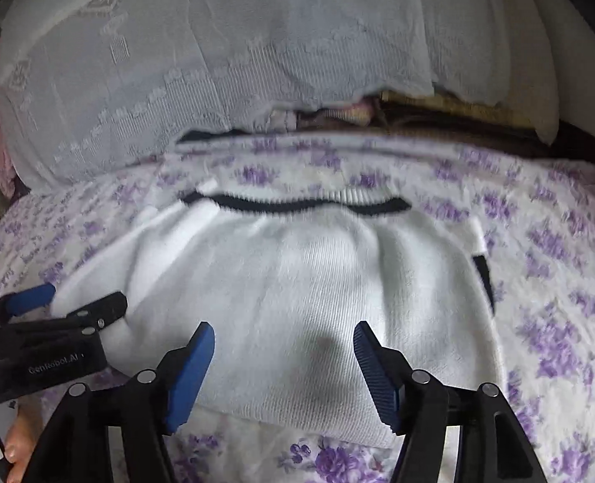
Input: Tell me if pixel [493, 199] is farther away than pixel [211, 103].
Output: no
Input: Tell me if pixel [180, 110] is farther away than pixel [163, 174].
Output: yes
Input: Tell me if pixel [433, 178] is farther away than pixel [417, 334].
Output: yes
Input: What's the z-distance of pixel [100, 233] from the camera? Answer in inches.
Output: ~11.7 inches
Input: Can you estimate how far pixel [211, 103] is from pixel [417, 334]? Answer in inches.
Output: ~23.6 inches
